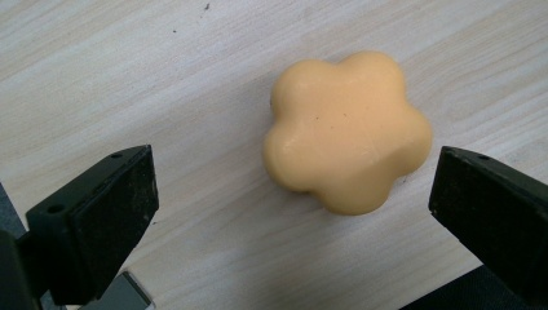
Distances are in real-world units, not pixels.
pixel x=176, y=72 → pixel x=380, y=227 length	12.2 cm
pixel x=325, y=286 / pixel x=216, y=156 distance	8.0 cm
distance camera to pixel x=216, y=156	13.3 cm
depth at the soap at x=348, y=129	9.8 cm
